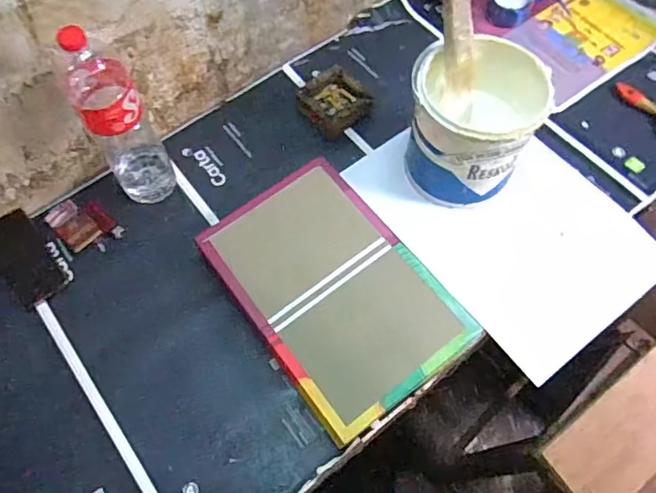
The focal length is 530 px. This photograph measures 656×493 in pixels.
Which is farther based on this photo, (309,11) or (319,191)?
(309,11)

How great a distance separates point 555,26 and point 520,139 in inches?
20.70

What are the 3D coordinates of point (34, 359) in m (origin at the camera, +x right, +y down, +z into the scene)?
(-0.440, 0.169, 0.781)

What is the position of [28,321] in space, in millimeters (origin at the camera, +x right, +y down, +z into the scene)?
(-466, 116, 810)

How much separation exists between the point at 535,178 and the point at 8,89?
828 millimetres

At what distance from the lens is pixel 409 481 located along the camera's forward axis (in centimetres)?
145.1

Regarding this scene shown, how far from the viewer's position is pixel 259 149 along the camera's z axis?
3.101ft

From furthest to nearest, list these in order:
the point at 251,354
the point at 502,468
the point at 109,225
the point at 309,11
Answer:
1. the point at 502,468
2. the point at 309,11
3. the point at 109,225
4. the point at 251,354

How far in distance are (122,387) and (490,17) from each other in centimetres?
97.0

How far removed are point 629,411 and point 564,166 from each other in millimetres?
425

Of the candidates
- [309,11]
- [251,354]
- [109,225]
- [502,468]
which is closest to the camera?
[251,354]

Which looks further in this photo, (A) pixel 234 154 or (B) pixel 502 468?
(B) pixel 502 468

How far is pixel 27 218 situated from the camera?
90.4 centimetres

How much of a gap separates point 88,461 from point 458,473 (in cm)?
108.6

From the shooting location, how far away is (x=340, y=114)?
938mm

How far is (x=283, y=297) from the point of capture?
85.8cm

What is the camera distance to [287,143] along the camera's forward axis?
946 mm

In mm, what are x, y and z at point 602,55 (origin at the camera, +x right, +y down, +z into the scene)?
(527, -367, 1029)

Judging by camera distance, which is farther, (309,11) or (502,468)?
(502,468)

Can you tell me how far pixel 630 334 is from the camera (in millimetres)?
975

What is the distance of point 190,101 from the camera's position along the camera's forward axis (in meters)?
0.978

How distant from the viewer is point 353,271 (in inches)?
31.08

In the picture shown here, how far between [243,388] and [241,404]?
0.075 ft
